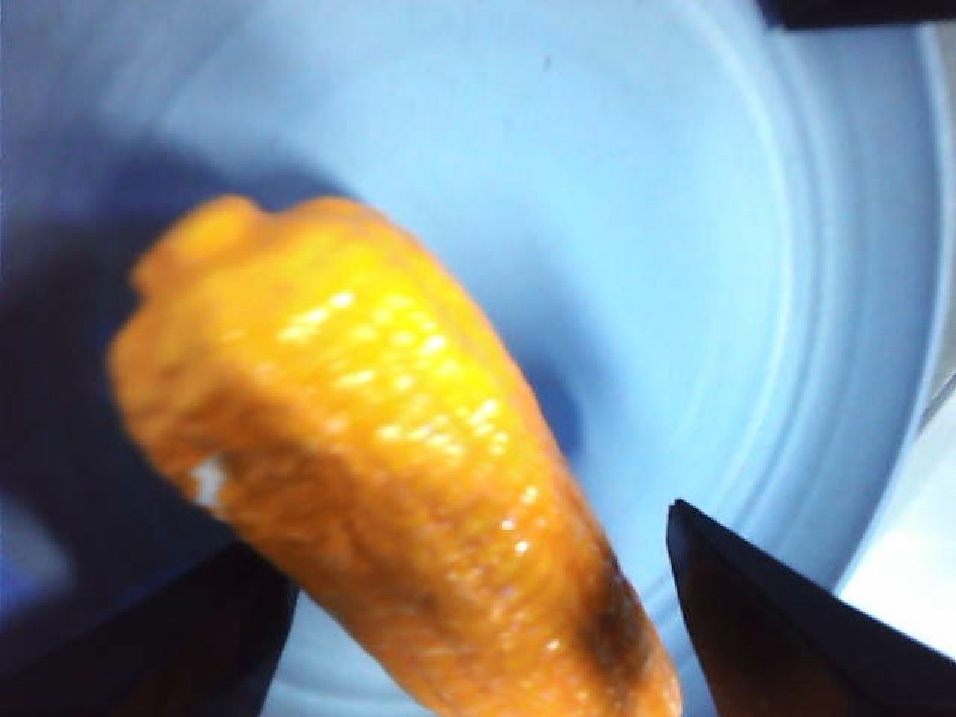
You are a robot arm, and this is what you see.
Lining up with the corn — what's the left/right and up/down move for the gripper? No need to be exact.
left: 2 cm; up: 3 cm
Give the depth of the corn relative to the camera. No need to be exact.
9 cm
